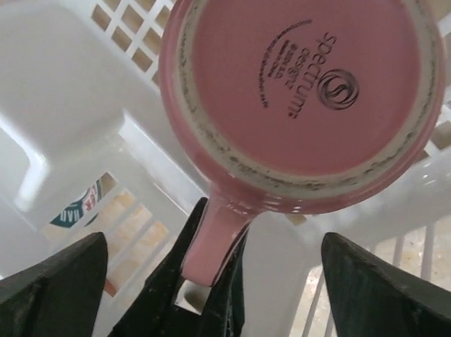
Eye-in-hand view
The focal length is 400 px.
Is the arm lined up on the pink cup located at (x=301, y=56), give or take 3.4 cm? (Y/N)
N
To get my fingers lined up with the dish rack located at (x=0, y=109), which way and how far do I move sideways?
left: 12.8 cm
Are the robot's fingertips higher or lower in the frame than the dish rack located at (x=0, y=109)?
lower
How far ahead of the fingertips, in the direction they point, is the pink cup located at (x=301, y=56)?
1.9 cm
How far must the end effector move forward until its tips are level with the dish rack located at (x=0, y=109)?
10.2 cm
